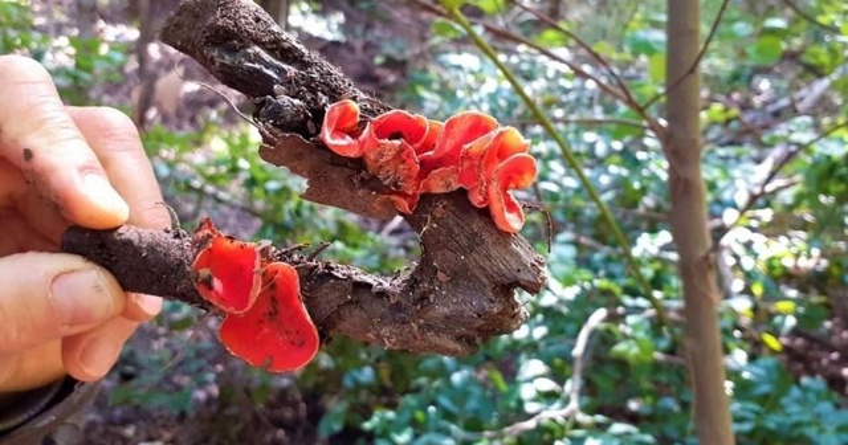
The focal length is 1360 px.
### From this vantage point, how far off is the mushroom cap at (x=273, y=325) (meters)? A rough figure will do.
0.40 m

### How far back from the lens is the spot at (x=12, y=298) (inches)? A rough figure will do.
16 in

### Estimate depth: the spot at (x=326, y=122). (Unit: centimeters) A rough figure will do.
38 cm

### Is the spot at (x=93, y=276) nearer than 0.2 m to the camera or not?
No

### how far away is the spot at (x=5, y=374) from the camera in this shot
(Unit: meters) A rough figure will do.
0.48 m

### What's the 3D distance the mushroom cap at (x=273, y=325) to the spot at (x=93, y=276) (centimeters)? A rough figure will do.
6 cm

